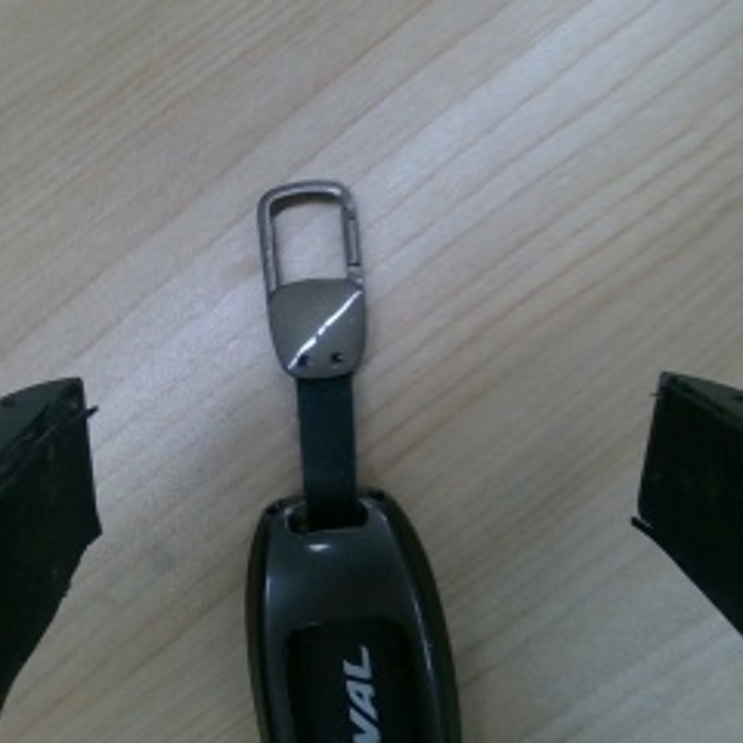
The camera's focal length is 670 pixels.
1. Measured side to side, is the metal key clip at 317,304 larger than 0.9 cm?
yes
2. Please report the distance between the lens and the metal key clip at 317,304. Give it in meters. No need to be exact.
Roughly 0.14 m.
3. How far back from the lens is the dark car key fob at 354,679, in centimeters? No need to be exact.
Close to 13 cm.
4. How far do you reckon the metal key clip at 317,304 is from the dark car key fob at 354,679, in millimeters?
About 75 mm.
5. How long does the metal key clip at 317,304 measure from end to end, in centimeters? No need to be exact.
Roughly 4 cm at its longest.
